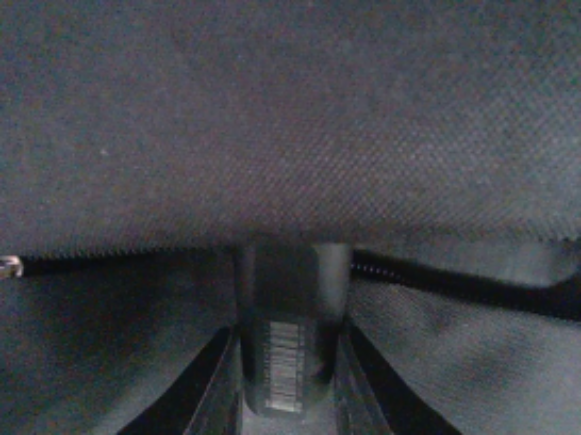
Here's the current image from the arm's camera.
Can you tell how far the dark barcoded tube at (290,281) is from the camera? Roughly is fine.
73 millimeters
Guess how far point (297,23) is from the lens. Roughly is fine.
61 millimeters
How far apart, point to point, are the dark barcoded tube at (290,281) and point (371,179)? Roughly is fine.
27 millimeters
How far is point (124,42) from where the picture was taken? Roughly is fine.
64 millimeters
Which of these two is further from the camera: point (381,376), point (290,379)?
point (290,379)
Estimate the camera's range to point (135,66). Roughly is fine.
64 millimeters
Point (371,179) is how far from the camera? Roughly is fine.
61 millimeters
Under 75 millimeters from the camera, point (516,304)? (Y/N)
N
